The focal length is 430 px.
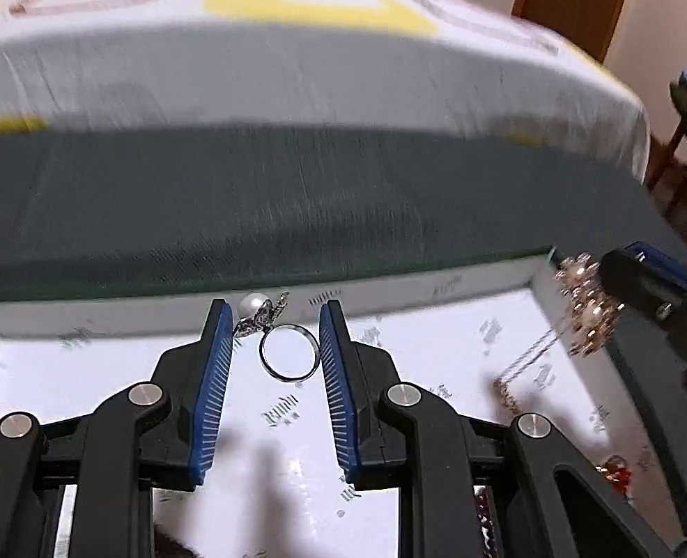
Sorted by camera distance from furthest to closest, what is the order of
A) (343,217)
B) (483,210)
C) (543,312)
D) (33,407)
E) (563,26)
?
(563,26) > (483,210) > (343,217) > (543,312) > (33,407)

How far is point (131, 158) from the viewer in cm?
30.9

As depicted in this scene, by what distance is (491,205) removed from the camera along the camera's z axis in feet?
1.155

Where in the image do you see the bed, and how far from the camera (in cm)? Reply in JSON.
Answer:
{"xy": [173, 37], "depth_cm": 32.3}

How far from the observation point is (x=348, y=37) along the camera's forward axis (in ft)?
1.179

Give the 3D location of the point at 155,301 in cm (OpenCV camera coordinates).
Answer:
(-8.5, 1.2, 18.3)

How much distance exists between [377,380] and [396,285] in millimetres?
140

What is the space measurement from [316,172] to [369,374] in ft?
0.889

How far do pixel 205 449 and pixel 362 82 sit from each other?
1.268ft

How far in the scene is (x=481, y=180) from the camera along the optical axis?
0.377 m

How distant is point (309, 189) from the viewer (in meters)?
0.322

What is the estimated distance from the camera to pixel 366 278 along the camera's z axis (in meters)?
0.215

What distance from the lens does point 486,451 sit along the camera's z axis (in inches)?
2.93

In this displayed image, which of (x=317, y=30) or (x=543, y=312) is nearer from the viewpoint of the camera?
(x=543, y=312)

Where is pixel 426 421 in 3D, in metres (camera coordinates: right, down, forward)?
(0.015, 0.026, 0.075)

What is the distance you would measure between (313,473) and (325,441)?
1.6 cm

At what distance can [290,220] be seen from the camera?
0.969 feet

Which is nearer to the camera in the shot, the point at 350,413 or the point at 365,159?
the point at 350,413
